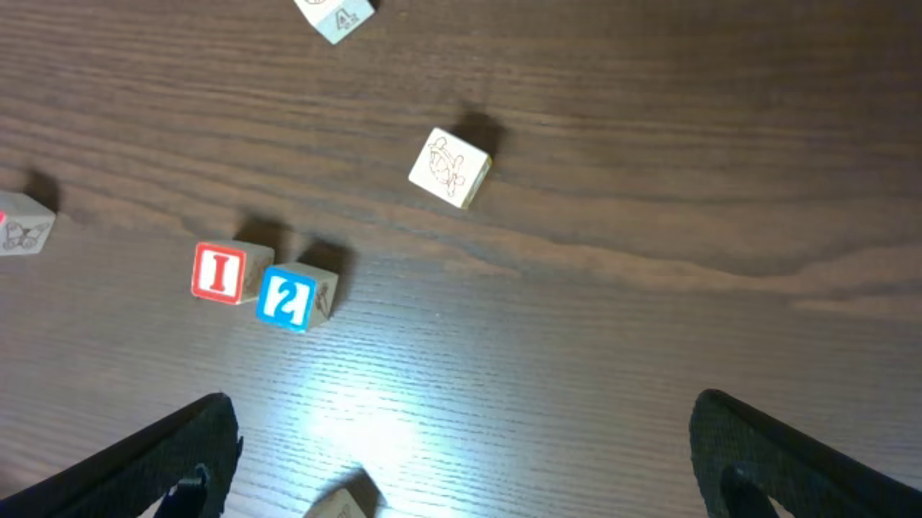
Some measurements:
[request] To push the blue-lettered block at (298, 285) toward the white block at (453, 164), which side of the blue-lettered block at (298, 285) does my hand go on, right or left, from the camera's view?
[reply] Left
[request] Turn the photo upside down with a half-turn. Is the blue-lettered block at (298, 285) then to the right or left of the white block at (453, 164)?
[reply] Right
